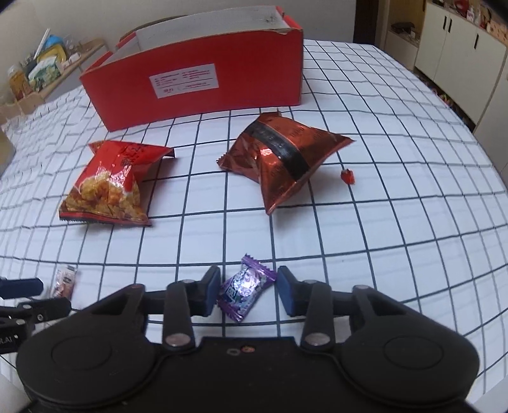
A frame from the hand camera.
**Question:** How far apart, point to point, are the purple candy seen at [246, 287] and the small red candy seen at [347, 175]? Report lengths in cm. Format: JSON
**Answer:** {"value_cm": 13.9}

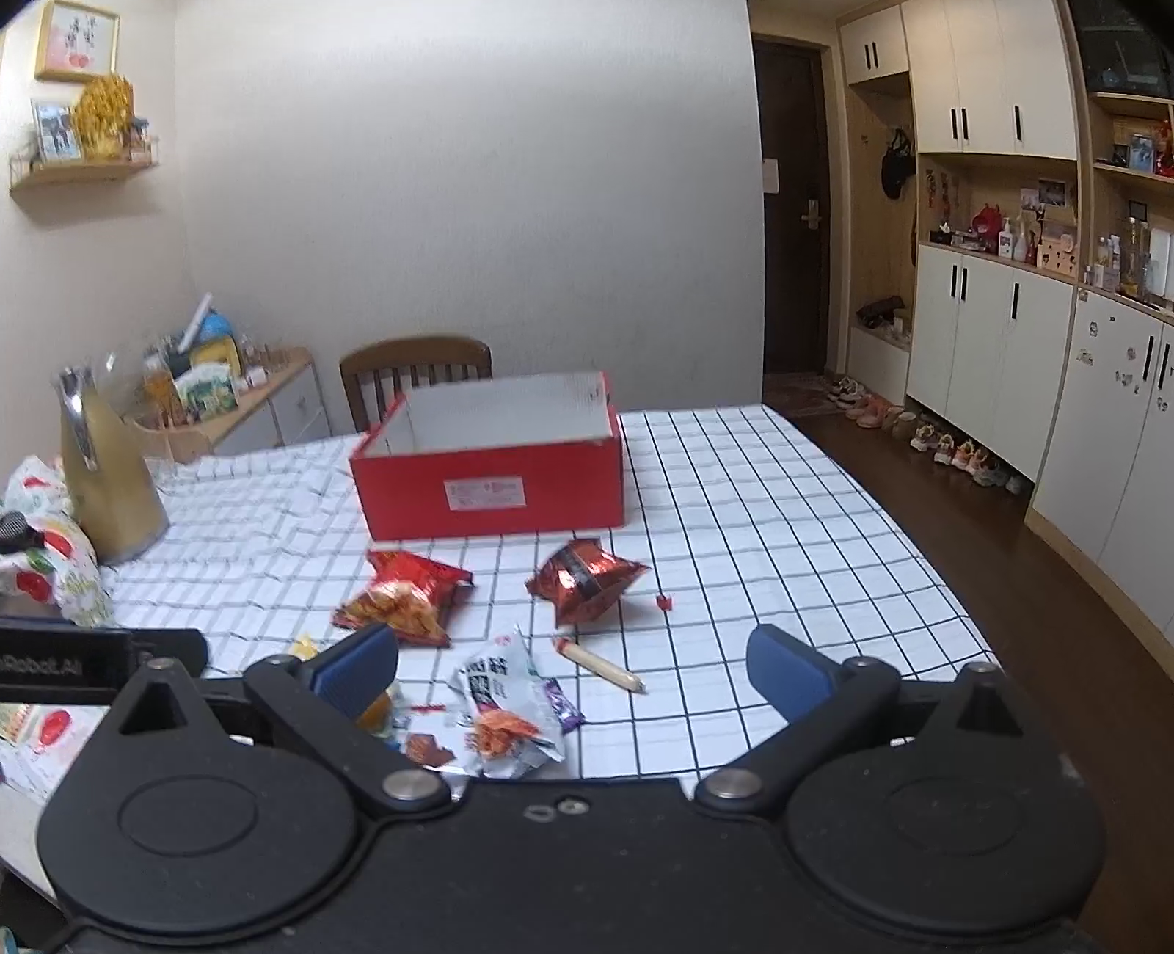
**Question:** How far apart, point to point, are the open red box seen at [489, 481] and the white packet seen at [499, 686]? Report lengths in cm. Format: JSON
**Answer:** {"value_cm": 23.8}

